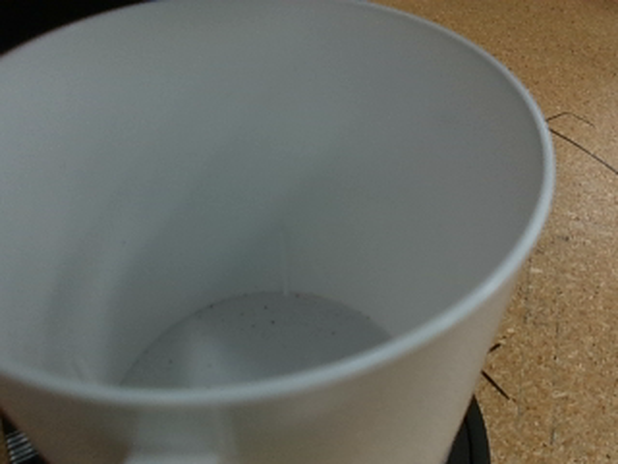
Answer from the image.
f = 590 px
### Not the pixel distance, the real one: how far is point x=588, y=370 from point x=599, y=445?
2.9 centimetres.

### nearer the camera? point x=599, y=445 or point x=566, y=29
Point x=599, y=445.

### What's the camera's distance to point x=588, y=290?
23.5 centimetres.

